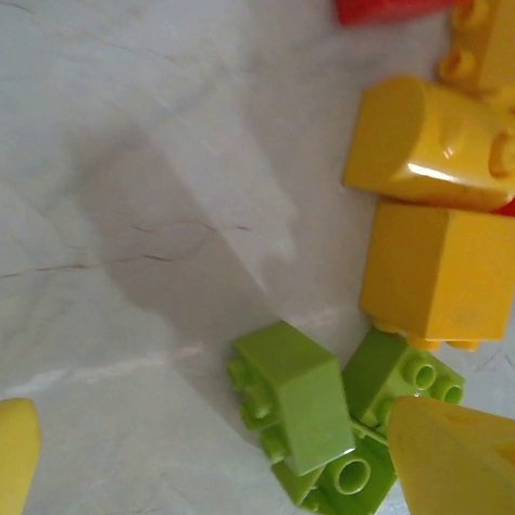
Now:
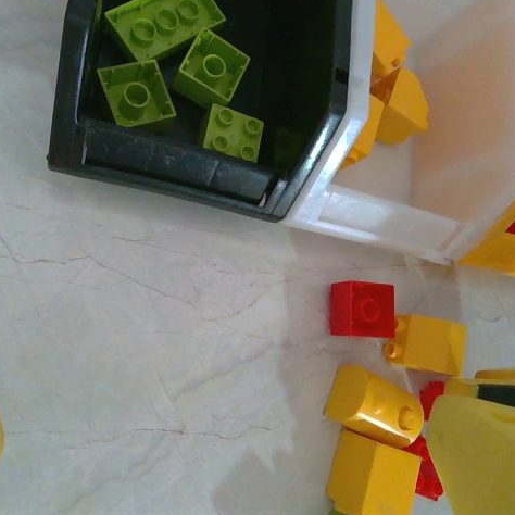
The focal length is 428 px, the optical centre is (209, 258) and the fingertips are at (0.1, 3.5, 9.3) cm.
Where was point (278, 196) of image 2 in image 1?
out of view
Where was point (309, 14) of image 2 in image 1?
out of view
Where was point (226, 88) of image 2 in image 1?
out of view
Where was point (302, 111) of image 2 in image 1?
out of view
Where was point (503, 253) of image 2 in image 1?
out of view
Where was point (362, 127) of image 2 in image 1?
out of view
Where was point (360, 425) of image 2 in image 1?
[413, 187]
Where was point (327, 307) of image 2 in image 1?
out of view
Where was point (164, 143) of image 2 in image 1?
out of view
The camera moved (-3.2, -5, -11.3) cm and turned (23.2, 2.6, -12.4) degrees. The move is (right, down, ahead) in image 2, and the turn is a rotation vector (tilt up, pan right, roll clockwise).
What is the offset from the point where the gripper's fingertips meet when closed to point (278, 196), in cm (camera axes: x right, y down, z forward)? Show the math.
Match in image 1: out of view, so can't triangulate
Estimated depth: about 21.3 cm
Right of the camera = (x - centre x) * depth / focal length = (278 - 209) * 21.3 / 428 = 3.4 cm
Down from the camera = (y - centre y) * depth / focal length = (196 - 258) * 21.3 / 428 = -3.1 cm
Offset = (right, down, depth) - fingertips = (3.4, -3.1, 21.3) - (0.1, 3.5, 9.3) = (3.3, -6.6, 12.0) cm
Is that point where the fingertips would close? no
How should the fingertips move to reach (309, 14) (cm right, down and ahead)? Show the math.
Match in image 1: out of view, so can't triangulate
Estimated depth: about 21.9 cm
Right of the camera = (x - centre x) * depth / focal length = (309 - 209) * 21.9 / 428 = 5.1 cm
Down from the camera = (y - centre y) * depth / focal length = (14 - 258) * 21.9 / 428 = -12.5 cm
Offset = (right, down, depth) - fingertips = (5.1, -12.5, 21.9) - (0.1, 3.5, 9.3) = (5.0, -16.0, 12.6) cm
Is that point where the fingertips would close? no
